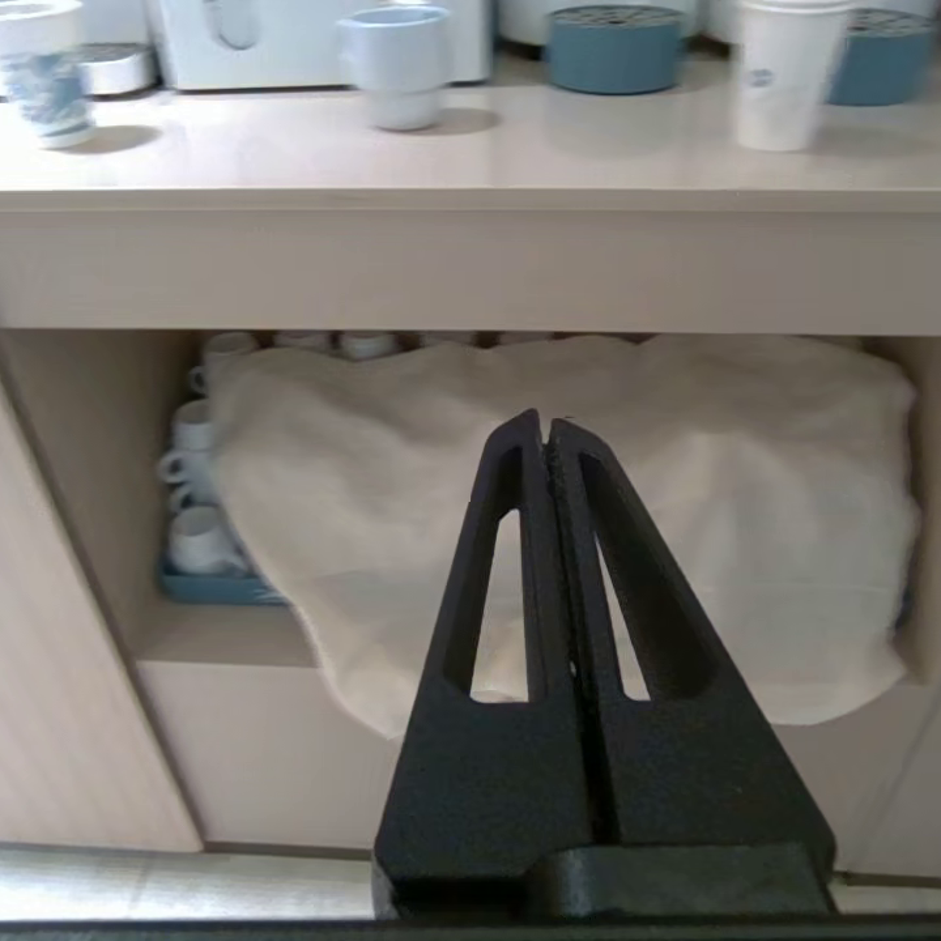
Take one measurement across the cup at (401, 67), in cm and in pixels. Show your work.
True size ≈ 7.6 cm
Opposite edges: (347, 70), (450, 66)
Size in the image = sqrt((450 - 347)^2 + (70 - 66)^2) = 103 px
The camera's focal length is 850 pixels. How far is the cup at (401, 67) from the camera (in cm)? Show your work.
Distance = focal length * true size / size in the image = 850 * 7.6 / 103 = 62.7 cm
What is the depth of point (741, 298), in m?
0.58
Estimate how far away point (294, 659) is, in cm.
87.5
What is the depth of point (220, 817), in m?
1.06
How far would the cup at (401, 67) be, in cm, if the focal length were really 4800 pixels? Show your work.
Distance = focal length * true size / size in the image = 4800 * 7.6 / 103 = 354.2 cm
